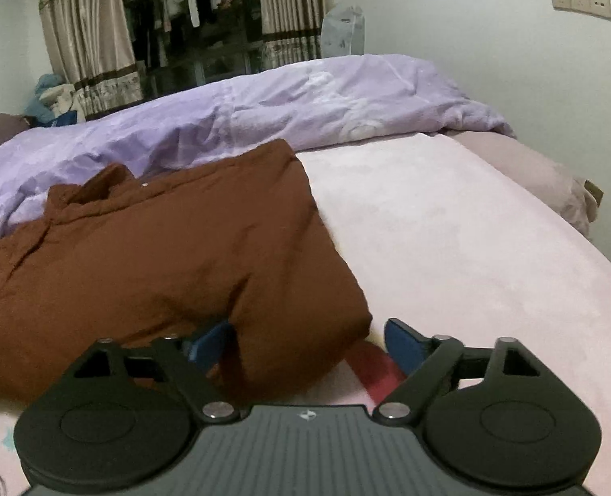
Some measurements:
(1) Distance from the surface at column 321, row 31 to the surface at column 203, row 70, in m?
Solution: 1.42 m
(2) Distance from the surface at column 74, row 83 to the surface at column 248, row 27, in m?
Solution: 1.76 m
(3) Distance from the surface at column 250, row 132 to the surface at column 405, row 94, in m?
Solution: 0.35 m
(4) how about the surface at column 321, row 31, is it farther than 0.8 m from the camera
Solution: yes
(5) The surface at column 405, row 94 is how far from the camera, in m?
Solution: 0.54 m
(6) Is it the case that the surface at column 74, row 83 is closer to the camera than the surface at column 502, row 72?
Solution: no
